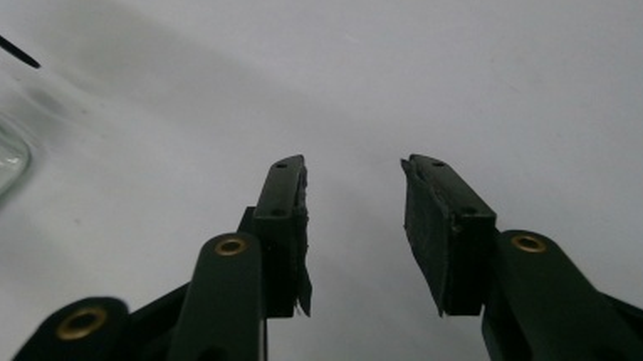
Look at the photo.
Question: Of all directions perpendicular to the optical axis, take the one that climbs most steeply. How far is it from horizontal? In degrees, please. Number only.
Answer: 25

